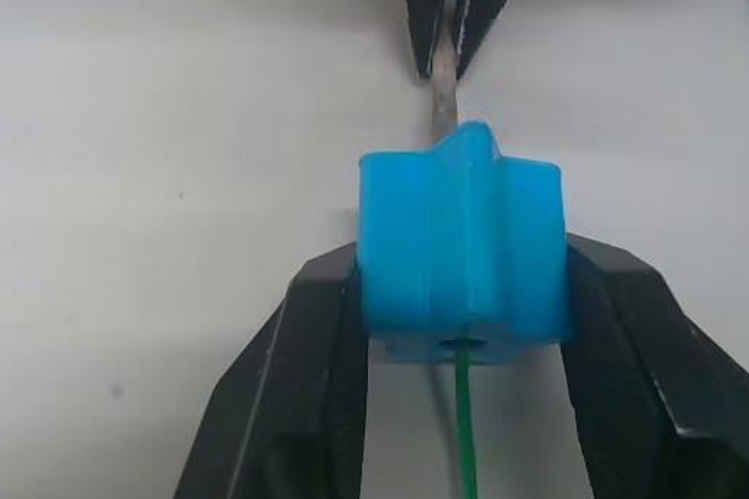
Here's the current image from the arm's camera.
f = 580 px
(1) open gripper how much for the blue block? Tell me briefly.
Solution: The blue block is approximately 0.030 m in width.
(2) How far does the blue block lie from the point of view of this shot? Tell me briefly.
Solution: The blue block sits 0.078 m from the camera.
